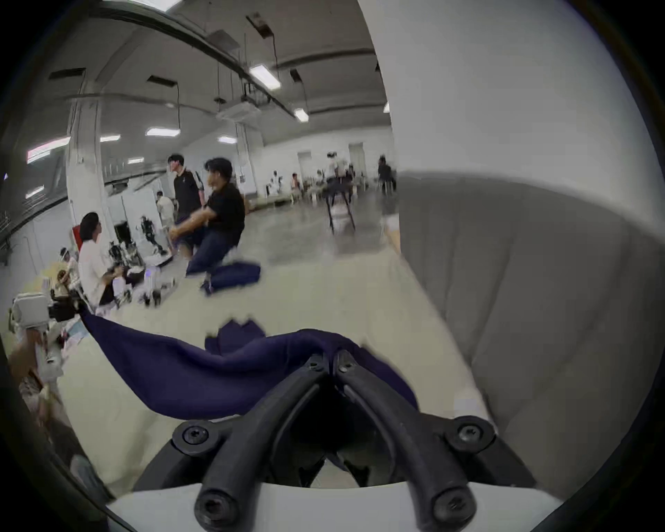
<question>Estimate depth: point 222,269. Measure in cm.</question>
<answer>~82.7 cm</answer>
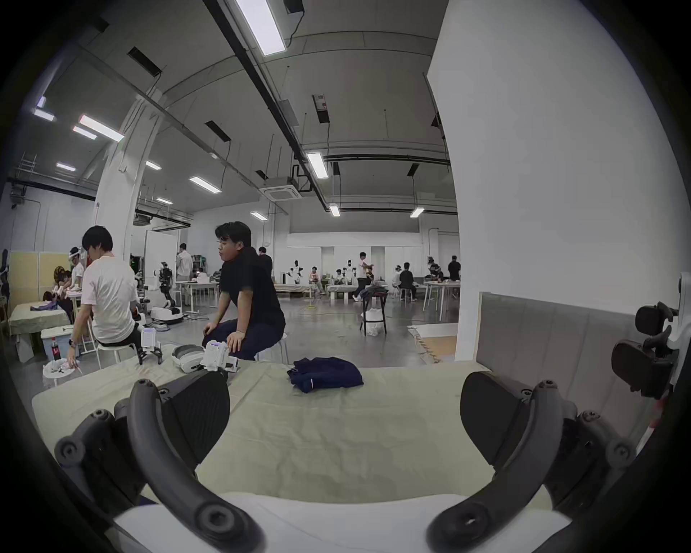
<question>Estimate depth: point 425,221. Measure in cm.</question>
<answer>~834.2 cm</answer>
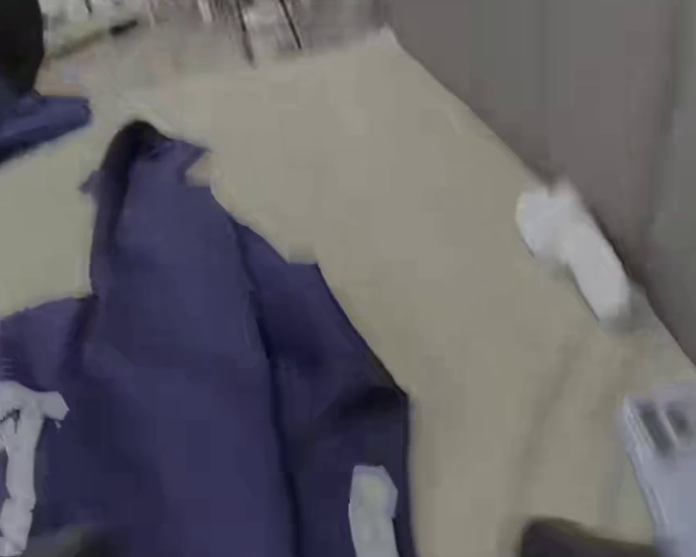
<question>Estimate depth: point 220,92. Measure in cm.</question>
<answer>~87.3 cm</answer>
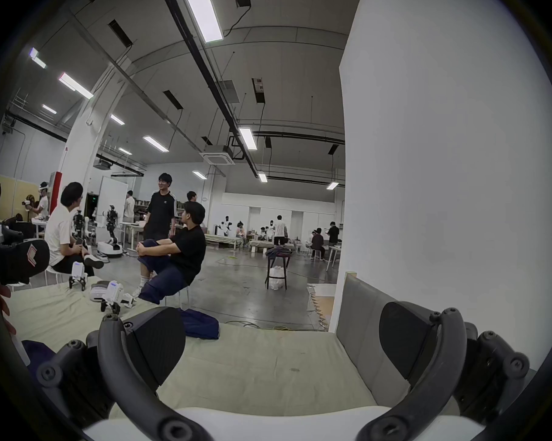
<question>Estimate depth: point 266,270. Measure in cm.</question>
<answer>~443.5 cm</answer>
